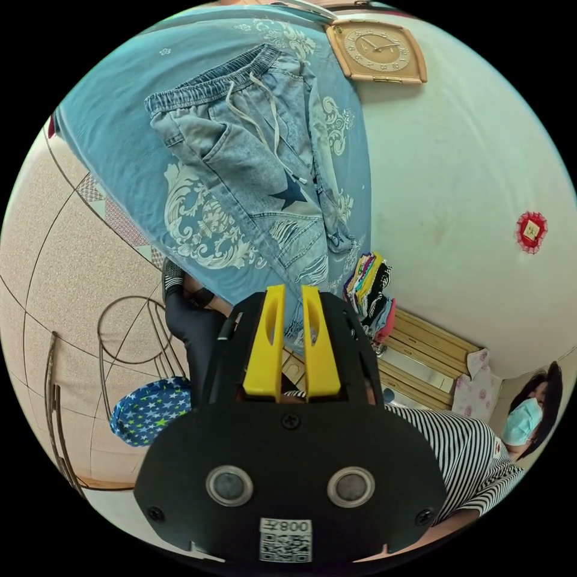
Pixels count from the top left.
[request] is the point at (401,361) further away than 140 inches from cam
(Y/N)
[reply] N
[request] How far does the point at (401,187) lie from the point of view of this shot? [inches]
[reply] About 31.6 inches
[request] Camera-to-point at (151,205) range? [inches]
[reply] About 8.9 inches
[request] distance camera the point at (143,296)
[inches]
[reply] About 28.4 inches
[request] Could you check which is nearer to the camera, the point at (176,193) or the point at (378,268)?
[reply] The point at (176,193)
[request] Give the depth of the point at (361,276) relative to the camera. [inches]
[reply] About 46.8 inches
